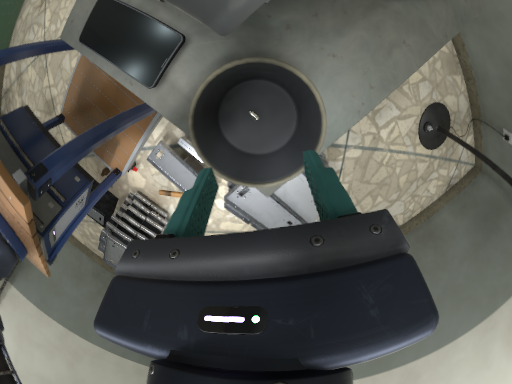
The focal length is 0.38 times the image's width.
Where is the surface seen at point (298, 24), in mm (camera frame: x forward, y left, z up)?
(149, -45, 177)

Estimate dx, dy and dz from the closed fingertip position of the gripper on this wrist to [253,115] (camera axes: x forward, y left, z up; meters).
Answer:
(0.053, 0.005, 0.067)

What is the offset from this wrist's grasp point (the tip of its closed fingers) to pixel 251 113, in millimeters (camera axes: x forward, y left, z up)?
(52, 7, 69)

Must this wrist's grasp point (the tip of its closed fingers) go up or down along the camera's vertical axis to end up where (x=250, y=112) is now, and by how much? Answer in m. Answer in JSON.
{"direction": "up", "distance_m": 0.071}

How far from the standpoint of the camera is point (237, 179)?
8.52 inches

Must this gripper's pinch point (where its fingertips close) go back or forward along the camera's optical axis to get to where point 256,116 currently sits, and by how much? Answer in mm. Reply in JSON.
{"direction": "forward", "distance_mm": 54}

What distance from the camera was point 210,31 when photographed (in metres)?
0.156

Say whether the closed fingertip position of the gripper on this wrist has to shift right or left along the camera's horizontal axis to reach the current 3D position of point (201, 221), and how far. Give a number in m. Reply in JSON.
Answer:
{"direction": "left", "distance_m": 0.036}

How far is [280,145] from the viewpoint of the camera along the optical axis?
23.2 cm

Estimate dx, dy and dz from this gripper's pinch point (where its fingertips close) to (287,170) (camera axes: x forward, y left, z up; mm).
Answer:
(61, -33, 6)

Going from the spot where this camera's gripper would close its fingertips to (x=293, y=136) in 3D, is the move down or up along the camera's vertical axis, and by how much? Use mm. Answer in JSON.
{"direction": "up", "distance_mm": 49}

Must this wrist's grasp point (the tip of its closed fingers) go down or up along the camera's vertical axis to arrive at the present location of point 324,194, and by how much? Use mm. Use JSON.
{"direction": "down", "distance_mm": 19}

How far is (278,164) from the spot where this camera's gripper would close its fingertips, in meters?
0.077

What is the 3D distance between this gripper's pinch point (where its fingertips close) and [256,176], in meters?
0.069

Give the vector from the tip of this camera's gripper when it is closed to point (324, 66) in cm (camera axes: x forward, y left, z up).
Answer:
(2.4, -7.4, 12.1)

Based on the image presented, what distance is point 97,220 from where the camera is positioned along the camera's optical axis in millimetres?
1348

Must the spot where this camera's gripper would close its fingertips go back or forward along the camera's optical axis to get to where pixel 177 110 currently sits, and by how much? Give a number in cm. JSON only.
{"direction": "forward", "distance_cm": 5.8}
